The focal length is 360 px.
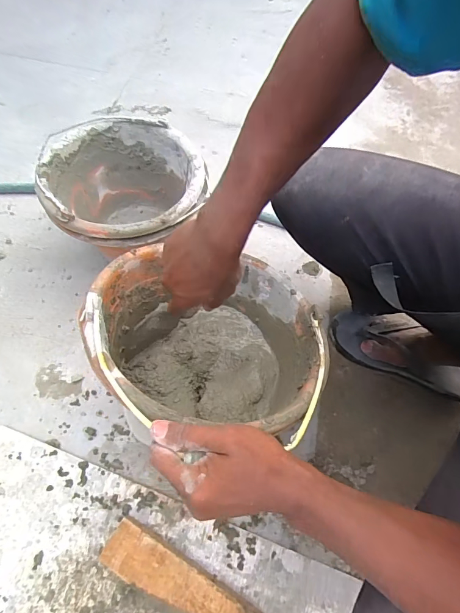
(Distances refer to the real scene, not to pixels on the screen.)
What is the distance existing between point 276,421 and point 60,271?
52.3cm

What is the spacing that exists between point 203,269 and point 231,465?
172 millimetres

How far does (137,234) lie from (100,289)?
0.14 metres

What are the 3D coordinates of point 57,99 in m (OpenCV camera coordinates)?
(-0.446, -0.536, 0.921)

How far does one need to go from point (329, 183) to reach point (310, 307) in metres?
0.15

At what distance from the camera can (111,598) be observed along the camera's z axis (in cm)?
44.2

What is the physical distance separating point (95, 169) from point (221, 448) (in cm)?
55.6

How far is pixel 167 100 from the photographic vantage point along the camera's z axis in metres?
0.91

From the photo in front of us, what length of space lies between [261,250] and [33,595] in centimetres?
62.5

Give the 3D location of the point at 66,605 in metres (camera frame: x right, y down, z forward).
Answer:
(-0.200, 0.367, 0.436)

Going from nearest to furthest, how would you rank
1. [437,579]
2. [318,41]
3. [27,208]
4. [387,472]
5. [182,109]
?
[437,579] < [318,41] < [387,472] < [27,208] < [182,109]

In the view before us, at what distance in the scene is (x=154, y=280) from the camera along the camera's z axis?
19.46 inches

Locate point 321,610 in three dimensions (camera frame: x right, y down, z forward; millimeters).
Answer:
(114, 381, 447)

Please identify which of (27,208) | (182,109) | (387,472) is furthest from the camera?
(182,109)

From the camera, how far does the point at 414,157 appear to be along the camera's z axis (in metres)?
0.88

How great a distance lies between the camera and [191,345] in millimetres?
501

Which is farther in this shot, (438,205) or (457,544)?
(438,205)

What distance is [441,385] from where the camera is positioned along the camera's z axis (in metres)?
0.59

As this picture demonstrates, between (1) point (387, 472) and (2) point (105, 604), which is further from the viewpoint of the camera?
(1) point (387, 472)

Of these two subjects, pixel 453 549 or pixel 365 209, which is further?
pixel 365 209

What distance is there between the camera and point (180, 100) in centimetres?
91.0

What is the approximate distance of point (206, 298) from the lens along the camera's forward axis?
1.224 feet

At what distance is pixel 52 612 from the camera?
43.3cm
